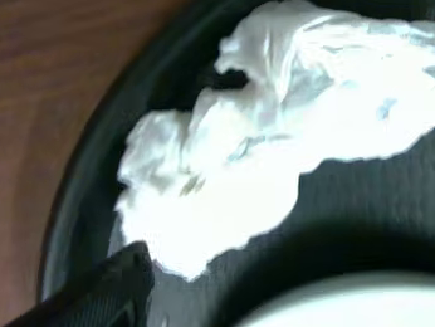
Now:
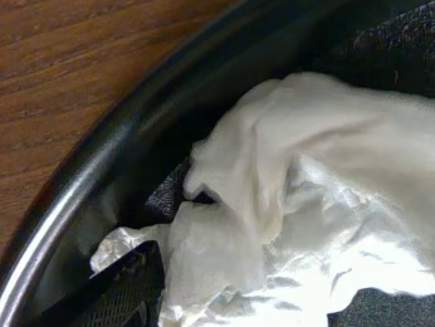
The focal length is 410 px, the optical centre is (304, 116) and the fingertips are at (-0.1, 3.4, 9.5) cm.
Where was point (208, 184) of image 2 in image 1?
[232, 68]
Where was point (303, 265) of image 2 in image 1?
[295, 119]
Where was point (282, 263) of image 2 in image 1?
[282, 122]
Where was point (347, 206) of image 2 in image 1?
[329, 78]
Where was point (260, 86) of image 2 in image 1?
[266, 4]
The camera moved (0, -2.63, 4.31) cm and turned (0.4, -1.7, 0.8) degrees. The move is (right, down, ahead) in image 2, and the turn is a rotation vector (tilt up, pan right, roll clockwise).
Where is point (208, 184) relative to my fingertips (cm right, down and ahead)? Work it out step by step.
Match in image 1: (232, 68)
Lens distortion: small
With the camera's turn undone = (232, 68) rotated by (-0.4, 1.7, -0.8) degrees = (244, 72)
Parallax in y = 72 - 184 = -112 px
Pixels from centre = 72 - 116 = -44 px
Depth = (focal length * move down - pixels from centre * move ahead) / parallax = (410 * (-2.63) - (-44) * 4.31) / (-112) = (-1078.3 - (-189.64)) / (-112) = -888.66 / (-112) = 7.9 cm
Right of the camera = (x - centre x) * depth / focal length = (208 - 304) * 7.9 / 410 = -1.8 cm
Down from the camera = (y - centre y) * depth / focal length = (184 - 116) * 7.9 / 410 = 1.3 cm
From the fingertips = (right, down, depth) - fingertips = (-1.8, 1.3, 7.9) - (-0.1, 3.4, 9.5) = (-1.7, -2.1, -1.6) cm
Between the fingers? no
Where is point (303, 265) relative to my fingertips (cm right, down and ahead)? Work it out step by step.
Match in image 1: (295, 119)
Lens distortion: small
With the camera's turn undone = (295, 119) rotated by (-0.4, 1.7, -0.8) degrees = (307, 122)
Parallax in y = 122 - 265 = -143 px
Pixels from centre = 122 - 116 = 6 px
Depth = (focal length * move down - pixels from centre * move ahead) / parallax = (410 * (-2.63) - 6 * 4.31) / (-143) = (-1078.3 - 25.86) / (-143) = -1104.16 / (-143) = 7.7 cm
Right of the camera = (x - centre x) * depth / focal length = (303 - 304) * 7.7 / 410 = 0.0 cm
Down from the camera = (y - centre y) * depth / focal length = (265 - 116) * 7.7 / 410 = 2.8 cm
From the fingertips = (right, down, depth) - fingertips = (0.0, 2.8, 7.7) - (-0.1, 3.4, 9.5) = (0.1, -0.6, -1.8) cm
Between the fingers? maybe
